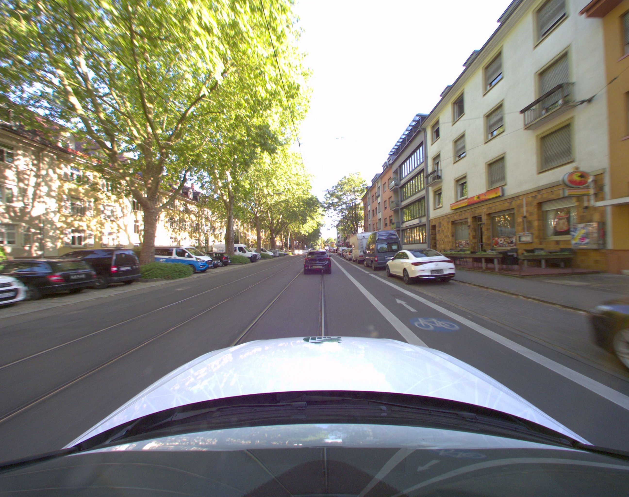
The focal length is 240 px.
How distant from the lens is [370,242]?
56.5 ft

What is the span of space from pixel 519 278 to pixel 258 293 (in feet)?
31.4

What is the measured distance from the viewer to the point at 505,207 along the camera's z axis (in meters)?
13.8

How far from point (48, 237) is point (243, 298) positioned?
911 inches

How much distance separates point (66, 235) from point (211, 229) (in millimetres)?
27528

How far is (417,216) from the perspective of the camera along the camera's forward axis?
26.3m

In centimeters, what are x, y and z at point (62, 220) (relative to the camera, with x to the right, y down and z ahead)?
(-2247, -234, 2063)

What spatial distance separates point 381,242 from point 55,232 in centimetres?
2666

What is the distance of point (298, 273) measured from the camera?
581 inches

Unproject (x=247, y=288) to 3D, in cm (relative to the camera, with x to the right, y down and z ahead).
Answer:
(-298, 170, 981)

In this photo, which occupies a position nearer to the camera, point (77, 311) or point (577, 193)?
point (77, 311)

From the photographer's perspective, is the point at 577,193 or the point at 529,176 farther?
the point at 529,176

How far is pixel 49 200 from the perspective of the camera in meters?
19.4

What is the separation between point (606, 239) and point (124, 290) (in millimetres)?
19728

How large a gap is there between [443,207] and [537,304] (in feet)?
54.4

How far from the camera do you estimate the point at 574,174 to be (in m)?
9.26

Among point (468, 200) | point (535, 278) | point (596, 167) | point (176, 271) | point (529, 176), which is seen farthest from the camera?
point (468, 200)

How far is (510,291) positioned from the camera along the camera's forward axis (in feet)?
23.3

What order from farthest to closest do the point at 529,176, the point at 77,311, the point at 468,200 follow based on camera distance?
the point at 468,200, the point at 529,176, the point at 77,311

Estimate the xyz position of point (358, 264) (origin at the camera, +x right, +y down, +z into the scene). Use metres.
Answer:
(3.73, 1.63, 22.10)

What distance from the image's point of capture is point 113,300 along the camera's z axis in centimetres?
825

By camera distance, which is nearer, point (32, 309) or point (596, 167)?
point (32, 309)

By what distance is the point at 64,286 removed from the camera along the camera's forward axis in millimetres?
8417
